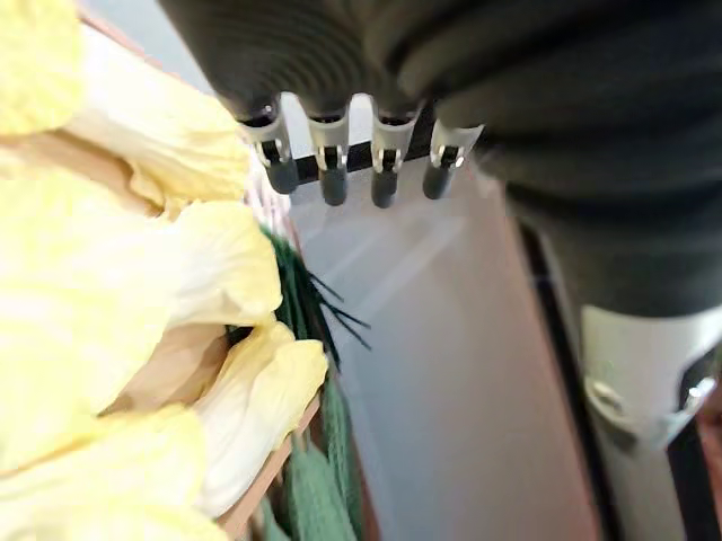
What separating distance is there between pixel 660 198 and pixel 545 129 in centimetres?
2.0

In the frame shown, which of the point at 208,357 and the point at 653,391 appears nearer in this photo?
the point at 653,391

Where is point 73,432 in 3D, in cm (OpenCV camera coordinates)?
(-11.3, 5.8, 13.0)

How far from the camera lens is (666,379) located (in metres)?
0.07

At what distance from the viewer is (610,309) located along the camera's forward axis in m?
0.07

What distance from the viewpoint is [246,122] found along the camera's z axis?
109mm

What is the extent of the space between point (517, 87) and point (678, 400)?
2.82 inches

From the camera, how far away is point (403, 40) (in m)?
0.05

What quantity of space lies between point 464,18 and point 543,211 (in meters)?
0.03

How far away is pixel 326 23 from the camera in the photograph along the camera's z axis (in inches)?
2.37

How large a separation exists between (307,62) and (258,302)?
235mm

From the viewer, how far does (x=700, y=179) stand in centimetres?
4.8

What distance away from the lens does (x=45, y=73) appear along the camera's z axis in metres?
0.16

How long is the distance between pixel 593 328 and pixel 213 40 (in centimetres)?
9.5

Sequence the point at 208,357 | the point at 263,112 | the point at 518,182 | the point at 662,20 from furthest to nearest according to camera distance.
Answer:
the point at 208,357 → the point at 263,112 → the point at 518,182 → the point at 662,20

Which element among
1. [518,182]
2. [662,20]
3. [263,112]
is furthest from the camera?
[263,112]

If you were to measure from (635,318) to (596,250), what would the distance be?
17 millimetres

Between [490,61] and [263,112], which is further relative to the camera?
[263,112]

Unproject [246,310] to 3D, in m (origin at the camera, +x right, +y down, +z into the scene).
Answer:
(-0.098, 0.023, 0.270)

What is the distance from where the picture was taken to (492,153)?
0.06 metres

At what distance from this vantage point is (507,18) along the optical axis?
0.141ft

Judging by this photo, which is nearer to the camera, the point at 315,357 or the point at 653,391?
the point at 653,391

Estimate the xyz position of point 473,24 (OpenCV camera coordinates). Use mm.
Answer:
(14, -34, 46)
